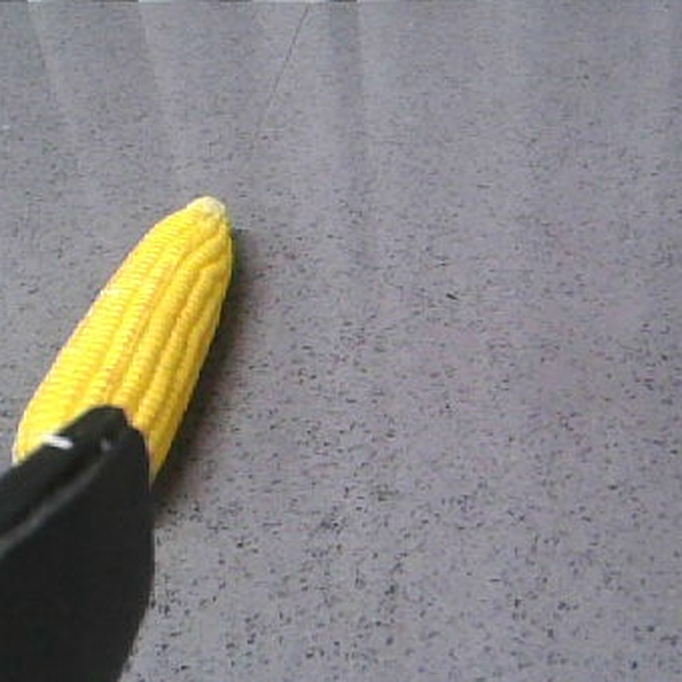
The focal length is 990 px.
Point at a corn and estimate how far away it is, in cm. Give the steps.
Location: (133, 353)
Endpoints: (84, 317), (200, 364)
Apparent size = sqrt((200 - 84)^2 + (364 - 317)^2) = 125 px
Real size: about 4.7 cm
Distance = focal length * real size / apparent size = 990 * 4.7 / 125 = 37.2 cm
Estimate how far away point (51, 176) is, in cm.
55.6
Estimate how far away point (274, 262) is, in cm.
48.3
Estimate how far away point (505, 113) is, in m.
0.605
